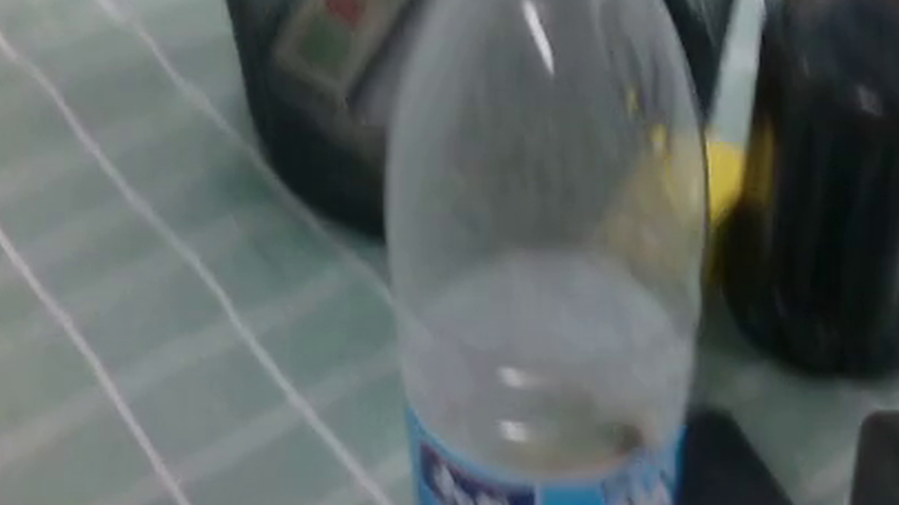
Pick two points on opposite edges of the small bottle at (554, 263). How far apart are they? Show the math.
True span ≈ 6.0 cm
Opposite edges: (390, 263), (700, 263)
Apparent span = 700 - 390 = 310 px
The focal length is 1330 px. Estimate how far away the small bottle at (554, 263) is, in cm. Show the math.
Depth = focal length · true span / apparent span = 1330 · 6.0 / 310 = 25.7 cm
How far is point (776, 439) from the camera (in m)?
0.405
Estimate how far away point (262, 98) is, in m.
0.481
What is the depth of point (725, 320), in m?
0.440
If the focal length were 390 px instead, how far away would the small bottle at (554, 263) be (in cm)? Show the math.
Depth = focal length · true span / apparent span = 390 · 6.0 / 310 = 7.5 cm
